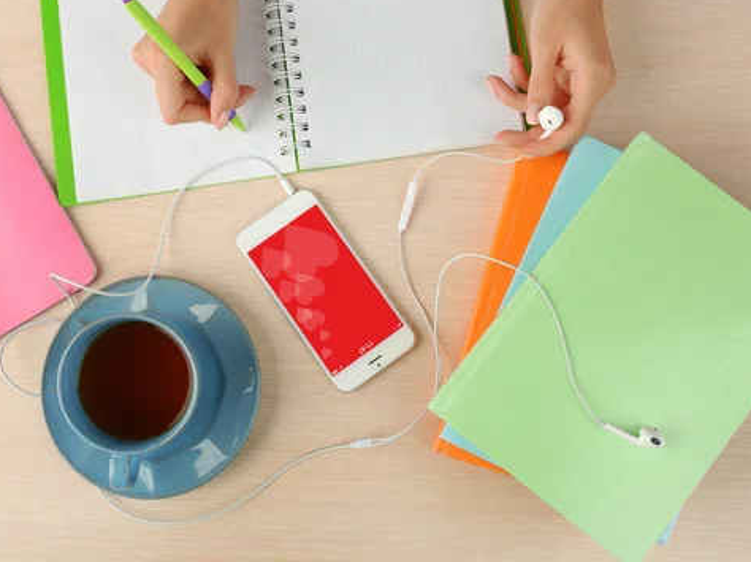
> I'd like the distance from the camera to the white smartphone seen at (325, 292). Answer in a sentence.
The camera sees the white smartphone seen at (325, 292) at a depth of 74.2 centimeters.
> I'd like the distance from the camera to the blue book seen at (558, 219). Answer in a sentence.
The camera sees the blue book seen at (558, 219) at a depth of 73.3 centimeters.
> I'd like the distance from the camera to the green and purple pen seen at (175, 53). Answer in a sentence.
The camera sees the green and purple pen seen at (175, 53) at a depth of 69.5 centimeters.
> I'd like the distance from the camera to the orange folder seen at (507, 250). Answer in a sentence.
The camera sees the orange folder seen at (507, 250) at a depth of 74.4 centimeters.
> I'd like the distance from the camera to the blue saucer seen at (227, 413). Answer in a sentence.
The camera sees the blue saucer seen at (227, 413) at a depth of 69.9 centimeters.
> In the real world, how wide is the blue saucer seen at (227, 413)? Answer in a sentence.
The blue saucer seen at (227, 413) measures 15.5 centimeters across.
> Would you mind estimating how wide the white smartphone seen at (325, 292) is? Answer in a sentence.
For the white smartphone seen at (325, 292), the width is 6.7 centimeters.
